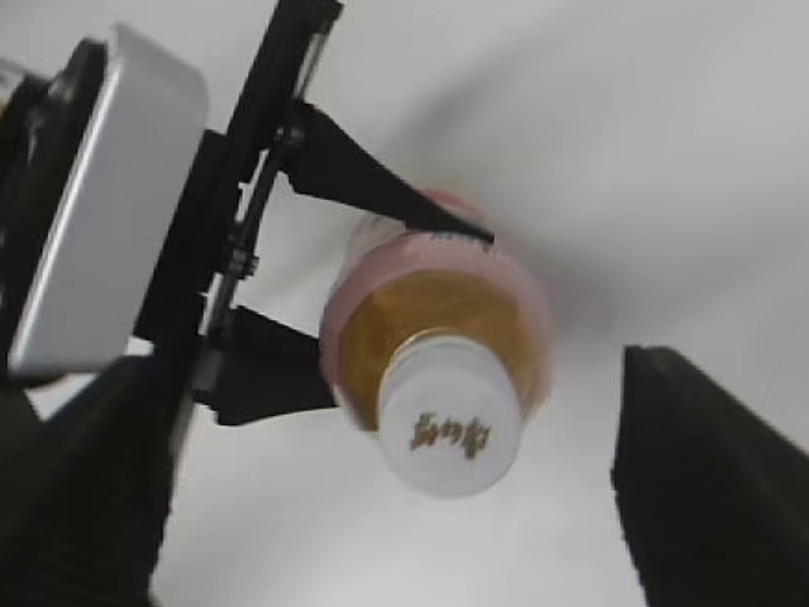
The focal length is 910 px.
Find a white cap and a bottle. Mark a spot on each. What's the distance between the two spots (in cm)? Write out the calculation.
White cap: at (450, 419), depth ≈ 19.4 cm
Bottle: at (434, 337), depth ≈ 21.8 cm
Difference in the image plane ≈ 1.5 cm
Depth difference = 21.8 - 19.4 = 2.4 cm
Total distance = √(difference in the image plane² + depth difference²) = √(1.5² + 2.4²) = 2.8 cm
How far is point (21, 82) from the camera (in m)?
0.227
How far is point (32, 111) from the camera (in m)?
0.220
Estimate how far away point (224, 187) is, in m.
0.263
